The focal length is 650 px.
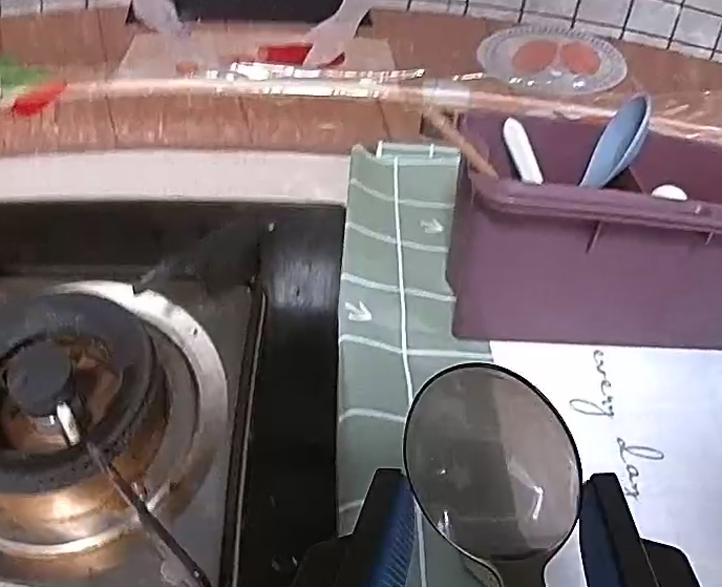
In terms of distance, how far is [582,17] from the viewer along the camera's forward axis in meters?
0.43

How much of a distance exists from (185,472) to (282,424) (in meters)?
0.05

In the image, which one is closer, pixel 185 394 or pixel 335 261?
pixel 185 394

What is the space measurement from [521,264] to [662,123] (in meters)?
0.26

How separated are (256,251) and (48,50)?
0.901 ft

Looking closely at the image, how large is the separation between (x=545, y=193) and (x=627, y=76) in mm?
243

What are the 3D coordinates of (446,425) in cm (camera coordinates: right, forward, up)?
(1.5, 11.3, -2.4)

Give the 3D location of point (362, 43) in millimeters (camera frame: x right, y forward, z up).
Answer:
(-4, 451, 182)

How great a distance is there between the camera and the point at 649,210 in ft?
0.94

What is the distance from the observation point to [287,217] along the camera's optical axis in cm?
42.6

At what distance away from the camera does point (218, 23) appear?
0.44m

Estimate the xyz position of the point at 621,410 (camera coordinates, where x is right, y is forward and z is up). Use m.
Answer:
(0.140, 0.325, -0.064)

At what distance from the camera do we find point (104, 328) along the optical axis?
0.31 meters

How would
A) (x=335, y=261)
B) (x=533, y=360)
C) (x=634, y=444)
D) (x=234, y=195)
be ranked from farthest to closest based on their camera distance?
(x=234, y=195)
(x=335, y=261)
(x=533, y=360)
(x=634, y=444)

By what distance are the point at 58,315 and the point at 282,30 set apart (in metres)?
0.26

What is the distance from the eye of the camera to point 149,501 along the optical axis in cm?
27.1

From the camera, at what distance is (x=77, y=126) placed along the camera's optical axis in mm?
479

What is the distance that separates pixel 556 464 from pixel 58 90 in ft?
1.61

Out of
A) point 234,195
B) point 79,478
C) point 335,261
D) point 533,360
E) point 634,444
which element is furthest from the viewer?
point 234,195

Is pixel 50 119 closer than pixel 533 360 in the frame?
No

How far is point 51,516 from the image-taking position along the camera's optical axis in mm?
253

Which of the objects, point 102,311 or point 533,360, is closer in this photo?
point 102,311

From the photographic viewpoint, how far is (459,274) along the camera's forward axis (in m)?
0.34
